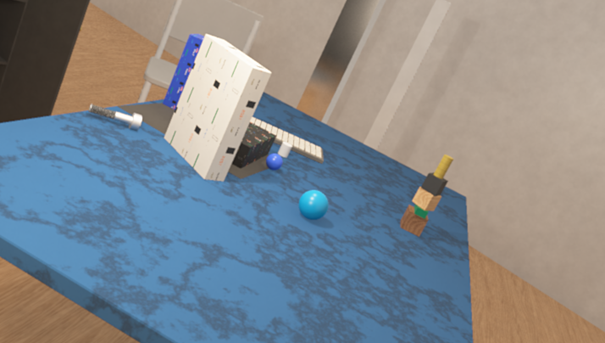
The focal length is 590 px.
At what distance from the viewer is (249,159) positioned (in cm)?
147.9

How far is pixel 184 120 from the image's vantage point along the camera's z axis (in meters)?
1.355

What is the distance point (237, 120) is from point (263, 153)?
339 millimetres

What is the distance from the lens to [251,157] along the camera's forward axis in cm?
148.7

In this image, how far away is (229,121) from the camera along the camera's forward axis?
1242mm

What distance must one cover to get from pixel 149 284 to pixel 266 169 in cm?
72.2

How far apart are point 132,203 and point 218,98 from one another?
1.116 feet

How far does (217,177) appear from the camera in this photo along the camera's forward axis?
130.2 centimetres

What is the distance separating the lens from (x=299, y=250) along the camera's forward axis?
116.4 cm

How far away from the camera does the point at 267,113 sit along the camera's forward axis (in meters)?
2.103

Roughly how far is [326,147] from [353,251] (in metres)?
0.791

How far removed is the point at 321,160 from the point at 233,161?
42.3 centimetres

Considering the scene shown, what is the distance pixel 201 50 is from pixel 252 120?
524mm

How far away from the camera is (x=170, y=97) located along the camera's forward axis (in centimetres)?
164.1

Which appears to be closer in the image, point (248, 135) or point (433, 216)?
point (248, 135)

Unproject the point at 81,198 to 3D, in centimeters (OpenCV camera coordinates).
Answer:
(-36.2, 4.4, 97.5)

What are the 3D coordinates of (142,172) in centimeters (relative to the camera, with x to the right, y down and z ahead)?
(-31.6, 0.2, 117.3)

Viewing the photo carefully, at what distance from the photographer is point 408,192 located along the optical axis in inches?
77.43

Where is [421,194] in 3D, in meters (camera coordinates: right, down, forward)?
(0.312, 0.061, 1.561)
